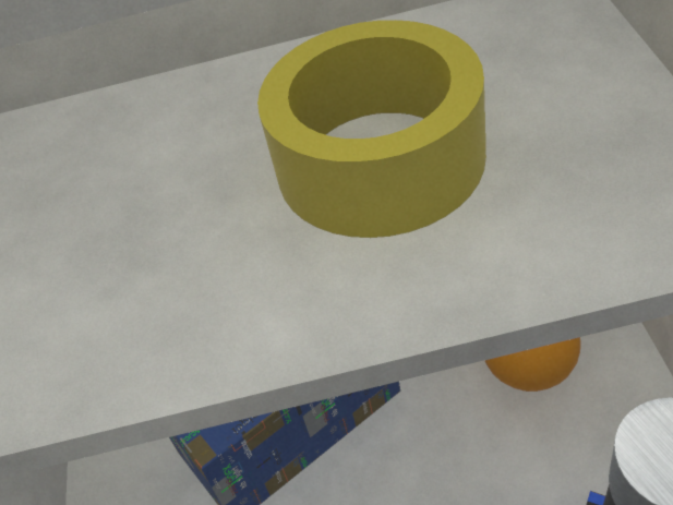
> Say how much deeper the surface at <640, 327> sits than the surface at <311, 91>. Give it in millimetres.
142 millimeters
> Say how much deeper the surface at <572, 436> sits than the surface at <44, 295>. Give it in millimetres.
119 millimeters
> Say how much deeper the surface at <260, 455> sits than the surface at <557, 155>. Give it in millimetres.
78 millimeters
